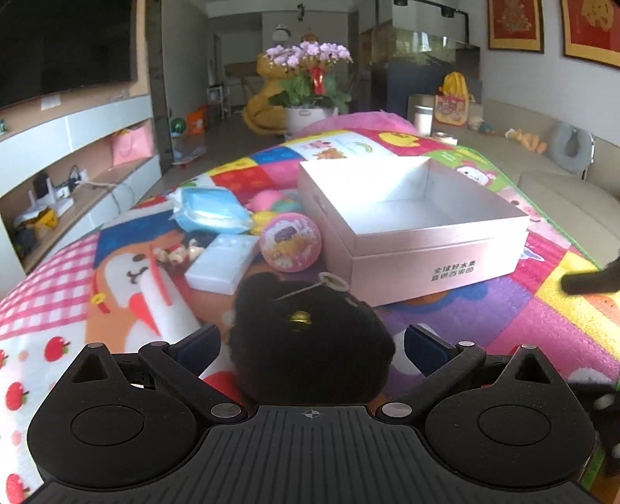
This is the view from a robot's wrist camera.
1. Roughly how far is the blue wipes pack located at (209,209) from the colourful play mat located at (503,329) in the actual scene in cm? Number only.
29.5
2. Distance to the flower pot located at (306,112) exceeds distance to the flat white case located at (222,263) by how much in cm? Number only.
93.4
3. Between the colourful play mat located at (503,329) and the spot at pixel (380,90), which is further from where the shot was taken?
spot at pixel (380,90)
4. The blue wipes pack located at (209,209) is how far from the camera in cm? Number only.
27.3
5. So how far is the pink round ball located at (290,244) from the flat white case located at (222,263) in cm? Number only.
6.5
6. Estimate the camera's range to the pink round ball located at (290,244). (Unit: cm) Number only.
26.1
7. Looking at this photo, what's the depth of the spot at pixel (102,207) in cm? Number only.
128.2
8. Find the depth of the spot at pixel (279,420). (Unit: cm) Number only.
5.7
